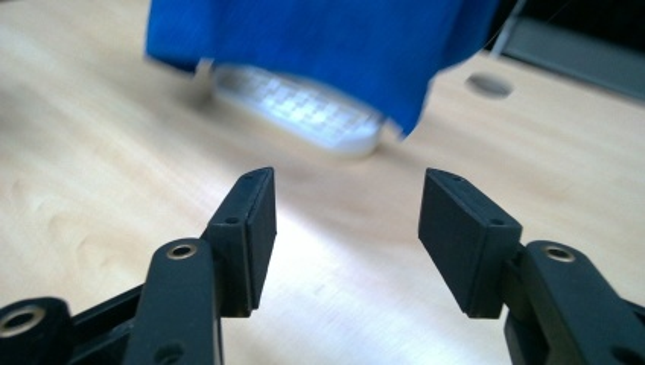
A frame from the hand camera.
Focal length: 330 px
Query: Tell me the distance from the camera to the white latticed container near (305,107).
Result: Seen from the camera, the white latticed container near (305,107) lies at a depth of 26.2 centimeters.
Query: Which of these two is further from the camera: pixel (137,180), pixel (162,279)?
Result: Depth comparison of pixel (137,180) and pixel (162,279): the farther is pixel (137,180).
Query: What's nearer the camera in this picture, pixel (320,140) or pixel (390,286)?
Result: Between pixel (320,140) and pixel (390,286), the lens is nearest to pixel (390,286).
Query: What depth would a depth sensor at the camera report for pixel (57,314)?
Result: In camera coordinates, pixel (57,314) has a depth of 5.5 centimeters.
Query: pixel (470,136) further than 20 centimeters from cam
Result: Yes.
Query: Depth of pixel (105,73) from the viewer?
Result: The camera is separated from pixel (105,73) by 32.0 centimeters.
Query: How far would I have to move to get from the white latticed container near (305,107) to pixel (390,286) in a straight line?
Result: The white latticed container near (305,107) and pixel (390,286) sit about 14.9 centimeters from each other.
